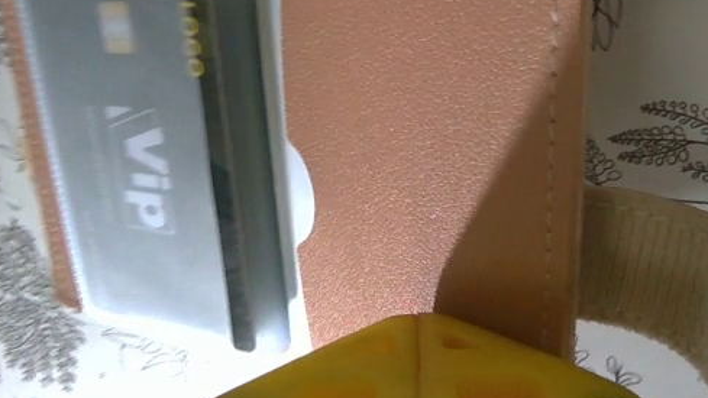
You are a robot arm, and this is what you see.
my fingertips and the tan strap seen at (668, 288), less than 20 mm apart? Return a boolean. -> false
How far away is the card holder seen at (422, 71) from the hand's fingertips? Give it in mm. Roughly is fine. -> roughly 45 mm
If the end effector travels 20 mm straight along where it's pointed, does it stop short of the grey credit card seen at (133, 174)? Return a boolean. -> true
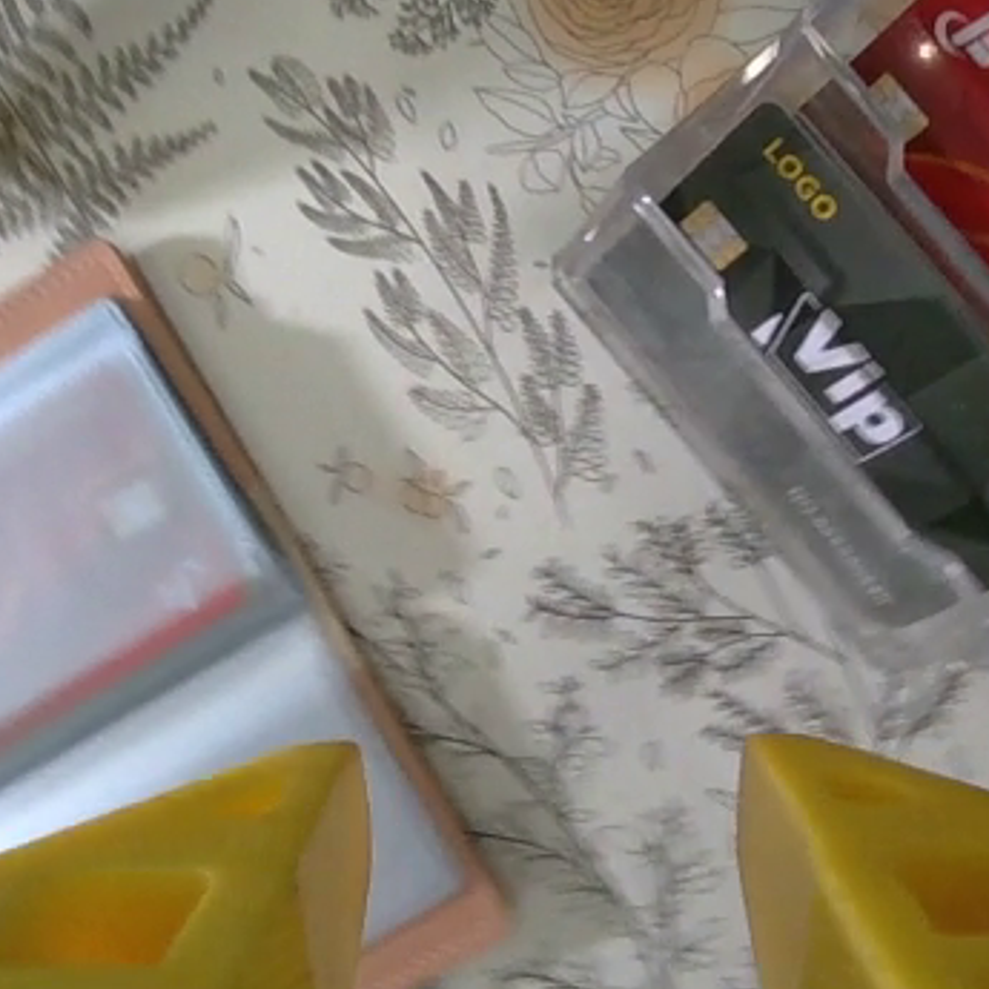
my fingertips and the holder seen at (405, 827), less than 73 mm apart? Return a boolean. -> false
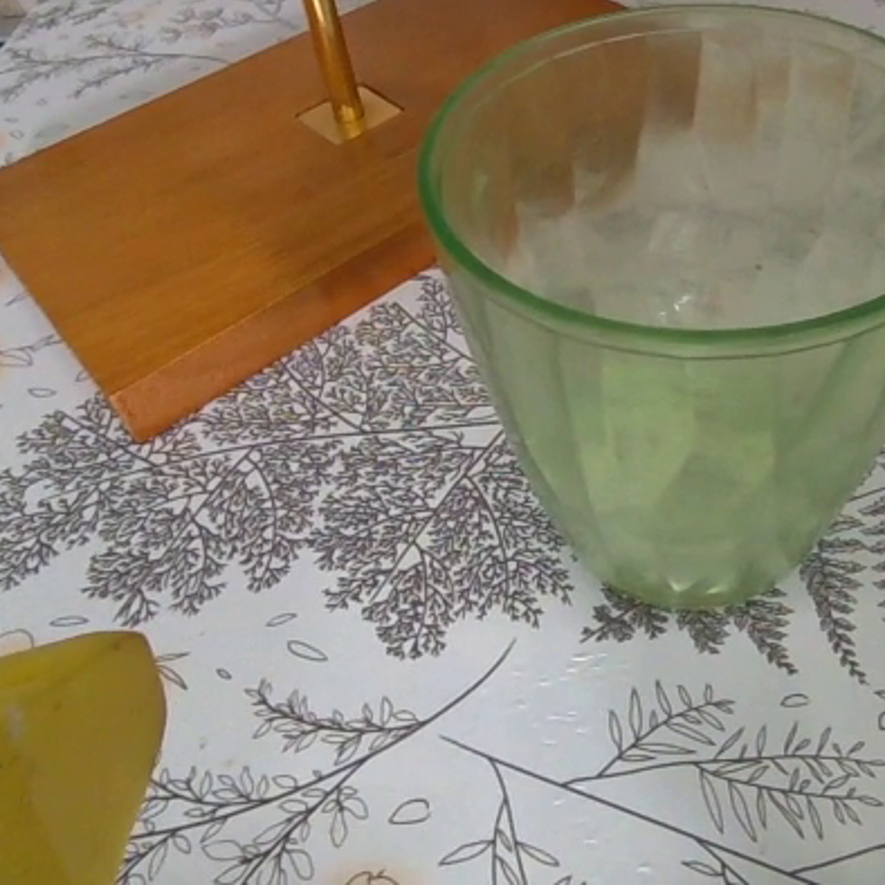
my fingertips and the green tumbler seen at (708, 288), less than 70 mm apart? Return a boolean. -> false
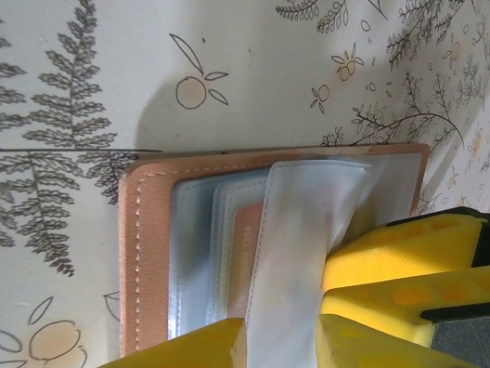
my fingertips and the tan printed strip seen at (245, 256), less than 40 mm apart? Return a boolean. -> true
